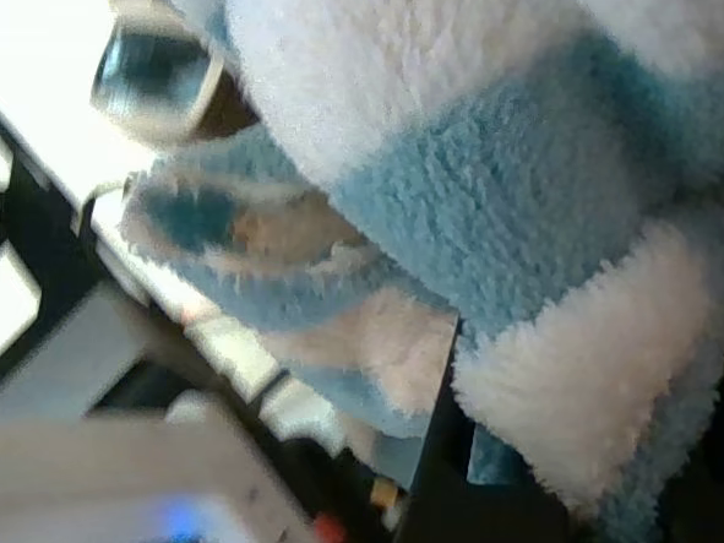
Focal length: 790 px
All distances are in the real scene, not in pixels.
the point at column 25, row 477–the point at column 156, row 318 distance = 17.5 centimetres.
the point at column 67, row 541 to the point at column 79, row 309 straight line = 18.7 centimetres.
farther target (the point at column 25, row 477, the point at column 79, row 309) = The point at column 79, row 309.
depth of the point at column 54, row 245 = 51.2 centimetres.
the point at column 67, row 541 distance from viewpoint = 33.3 centimetres.
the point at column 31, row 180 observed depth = 53.0 centimetres.
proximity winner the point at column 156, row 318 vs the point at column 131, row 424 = The point at column 131, row 424.
